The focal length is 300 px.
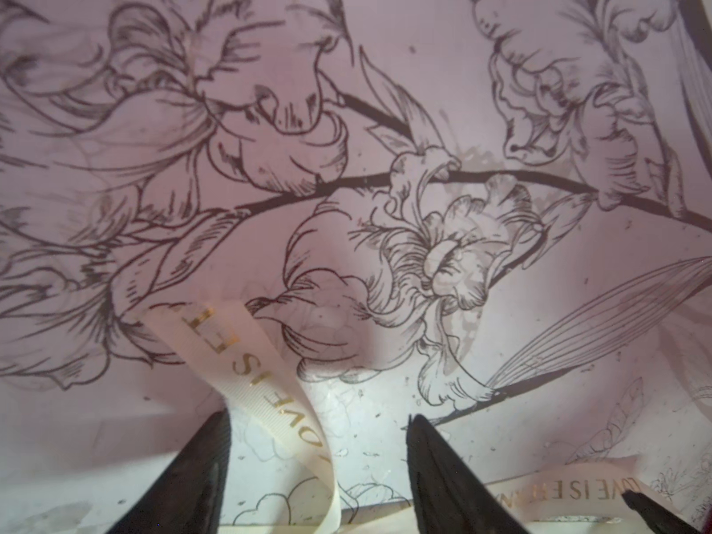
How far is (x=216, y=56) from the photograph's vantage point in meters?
0.069

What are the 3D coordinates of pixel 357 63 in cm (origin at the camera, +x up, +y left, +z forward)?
(5.3, 0.0, 8.4)

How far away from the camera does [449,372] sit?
12.9 cm

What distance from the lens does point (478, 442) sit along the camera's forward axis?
0.487 feet

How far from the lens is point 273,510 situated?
10.9cm

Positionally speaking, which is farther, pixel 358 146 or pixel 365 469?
pixel 365 469

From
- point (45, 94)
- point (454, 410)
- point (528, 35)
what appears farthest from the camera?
point (454, 410)

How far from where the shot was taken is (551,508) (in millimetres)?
187

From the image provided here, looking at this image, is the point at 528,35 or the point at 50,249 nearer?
the point at 50,249

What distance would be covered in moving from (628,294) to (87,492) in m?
0.234

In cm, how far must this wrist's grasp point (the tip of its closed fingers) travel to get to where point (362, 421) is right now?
2.8

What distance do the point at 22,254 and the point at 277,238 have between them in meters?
0.061

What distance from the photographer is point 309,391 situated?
0.338ft

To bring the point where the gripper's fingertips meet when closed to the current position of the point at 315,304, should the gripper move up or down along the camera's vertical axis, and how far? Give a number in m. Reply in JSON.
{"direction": "up", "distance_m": 0.038}

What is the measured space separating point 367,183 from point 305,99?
2.9 cm

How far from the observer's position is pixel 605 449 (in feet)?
0.650

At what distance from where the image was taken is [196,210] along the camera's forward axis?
75mm

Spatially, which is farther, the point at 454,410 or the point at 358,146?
the point at 454,410

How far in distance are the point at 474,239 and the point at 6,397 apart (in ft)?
0.483

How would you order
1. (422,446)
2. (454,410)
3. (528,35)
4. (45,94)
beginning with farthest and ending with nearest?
1. (454,410)
2. (528,35)
3. (422,446)
4. (45,94)

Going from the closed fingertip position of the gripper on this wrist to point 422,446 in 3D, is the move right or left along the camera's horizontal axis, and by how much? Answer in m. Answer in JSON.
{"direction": "right", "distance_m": 0.031}

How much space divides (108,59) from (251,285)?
0.198 ft

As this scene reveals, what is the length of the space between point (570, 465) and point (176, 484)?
0.209 meters

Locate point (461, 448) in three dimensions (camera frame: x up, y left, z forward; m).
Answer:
(-0.076, -0.046, 0.144)

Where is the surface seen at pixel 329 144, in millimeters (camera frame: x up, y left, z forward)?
(33, 8, 86)

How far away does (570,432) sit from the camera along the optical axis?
178 millimetres

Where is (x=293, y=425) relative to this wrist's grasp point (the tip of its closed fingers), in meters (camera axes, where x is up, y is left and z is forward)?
(-0.002, 0.009, 0.009)
